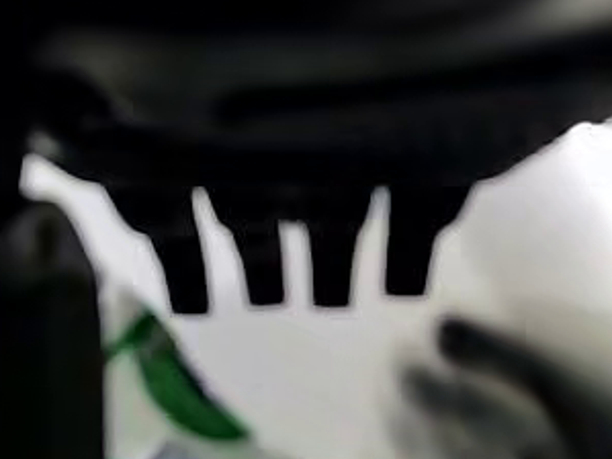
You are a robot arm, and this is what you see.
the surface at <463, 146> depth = 6.9 centimeters.
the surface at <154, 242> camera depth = 13.4 centimeters.
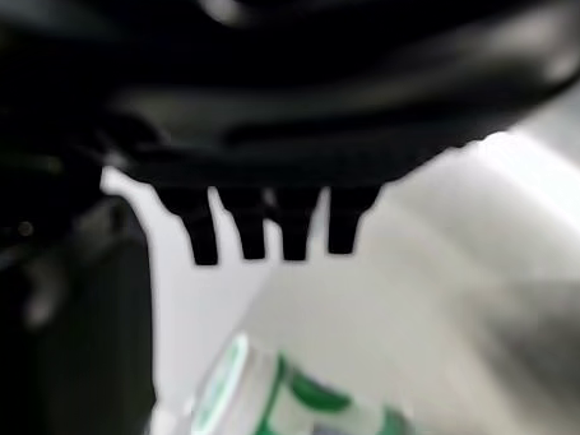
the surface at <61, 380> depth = 5.9 centimeters.
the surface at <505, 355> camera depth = 15.9 centimeters.
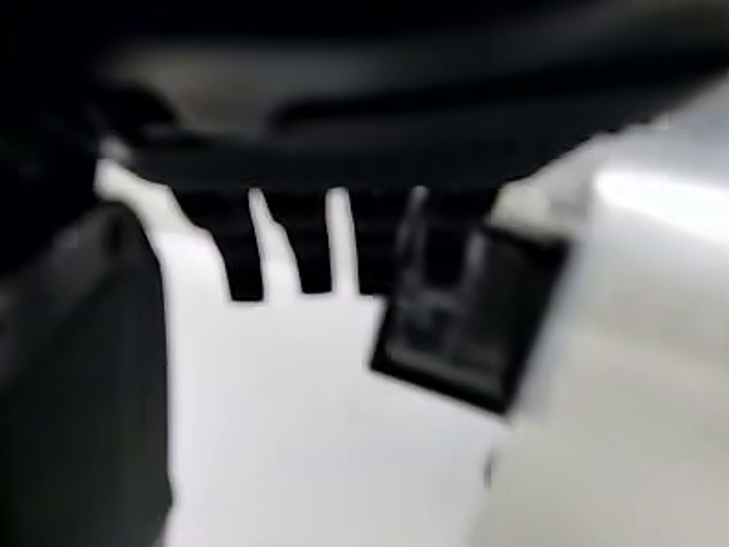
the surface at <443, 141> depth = 6.5 centimeters.
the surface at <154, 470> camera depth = 8.3 centimeters.
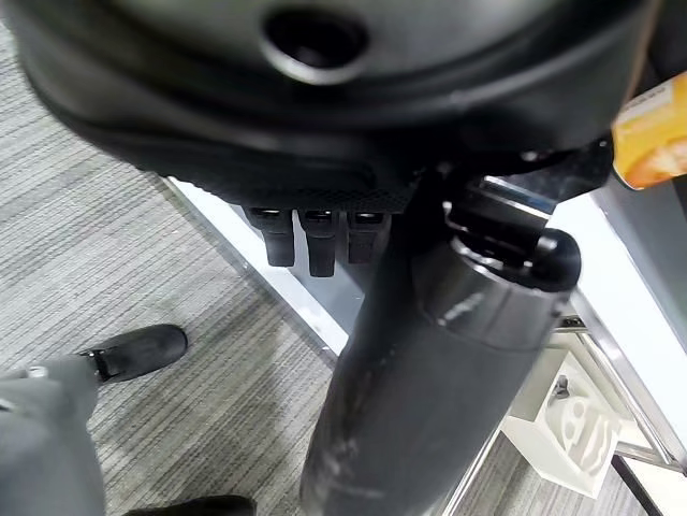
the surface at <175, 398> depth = 52.6 centimeters.
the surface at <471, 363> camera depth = 7.2 centimeters.
